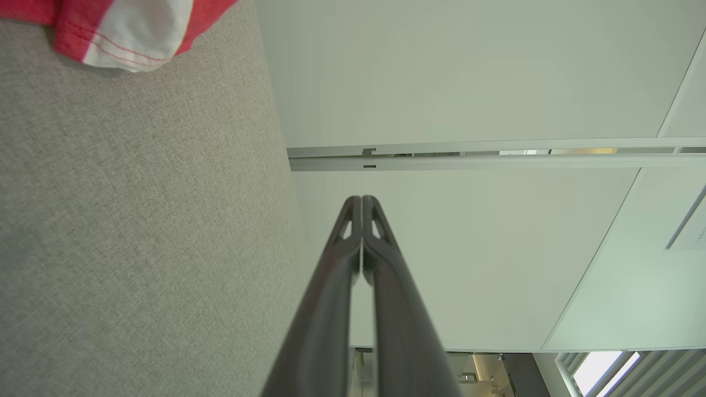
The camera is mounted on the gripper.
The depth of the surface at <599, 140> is 0.624 meters.
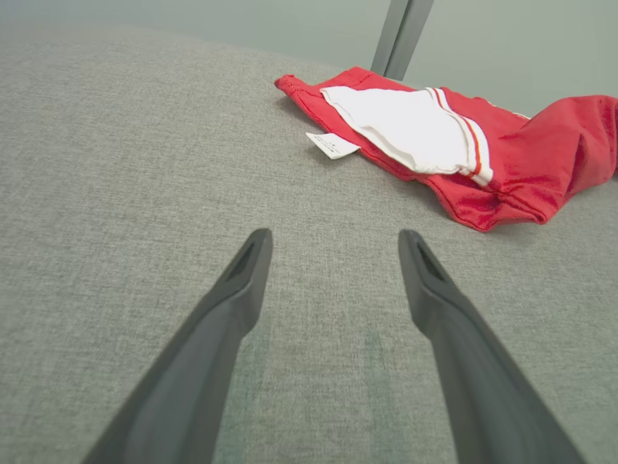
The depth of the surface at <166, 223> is 0.154 meters.
